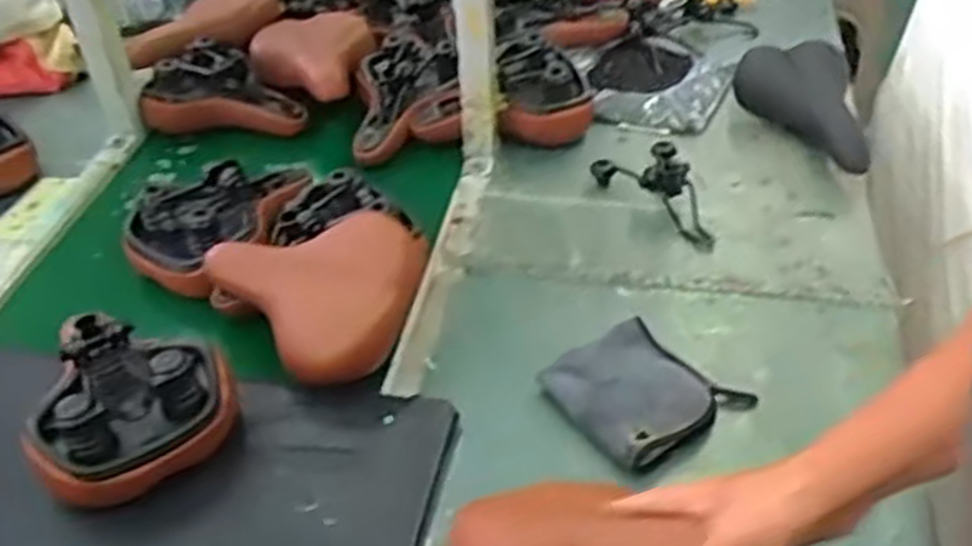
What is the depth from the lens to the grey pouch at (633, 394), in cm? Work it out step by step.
Edge pixels: (537, 374), (758, 401)
Real size across the line of sight ≈ 22.5 cm
Size in pixels = √((758 − 537)² + (401 − 374)²) = 223 px
Focal length ≈ 940 px
Distance from the camera = focal length × real size ÷ size in pixels = 940 × 22.5 ÷ 223 = 94.8 cm
